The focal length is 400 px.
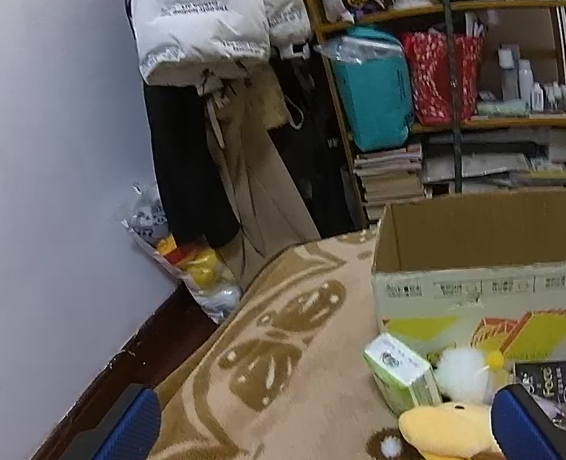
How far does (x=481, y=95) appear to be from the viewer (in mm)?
1036

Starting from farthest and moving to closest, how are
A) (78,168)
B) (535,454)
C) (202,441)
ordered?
(78,168)
(202,441)
(535,454)

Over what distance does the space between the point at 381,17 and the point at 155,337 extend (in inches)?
45.44

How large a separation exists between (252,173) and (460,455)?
0.994 metres

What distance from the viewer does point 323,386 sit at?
0.349 metres

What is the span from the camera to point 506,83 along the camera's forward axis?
3.066ft

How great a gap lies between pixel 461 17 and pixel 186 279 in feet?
3.491

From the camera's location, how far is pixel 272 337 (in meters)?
0.447

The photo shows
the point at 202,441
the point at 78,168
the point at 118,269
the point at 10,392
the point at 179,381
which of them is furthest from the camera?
the point at 118,269

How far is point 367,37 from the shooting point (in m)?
0.927

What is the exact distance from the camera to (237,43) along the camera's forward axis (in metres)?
0.743

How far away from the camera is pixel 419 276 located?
0.271 meters

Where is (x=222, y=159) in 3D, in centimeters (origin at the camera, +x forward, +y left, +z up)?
(105.9, 16.4, 19.1)

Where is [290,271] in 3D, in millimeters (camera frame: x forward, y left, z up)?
(584, -11, -61)

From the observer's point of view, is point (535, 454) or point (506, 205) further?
point (506, 205)

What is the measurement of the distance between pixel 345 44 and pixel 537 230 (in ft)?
2.468

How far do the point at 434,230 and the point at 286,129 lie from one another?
83.8 cm

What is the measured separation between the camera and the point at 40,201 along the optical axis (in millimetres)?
924

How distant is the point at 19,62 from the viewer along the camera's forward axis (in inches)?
33.15

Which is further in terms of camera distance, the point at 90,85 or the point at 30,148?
the point at 90,85

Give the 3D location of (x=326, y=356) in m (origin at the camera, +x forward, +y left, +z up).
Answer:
(0.384, -0.043, -0.125)

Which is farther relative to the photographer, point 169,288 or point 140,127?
point 169,288

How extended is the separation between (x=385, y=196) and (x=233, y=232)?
17.50 inches
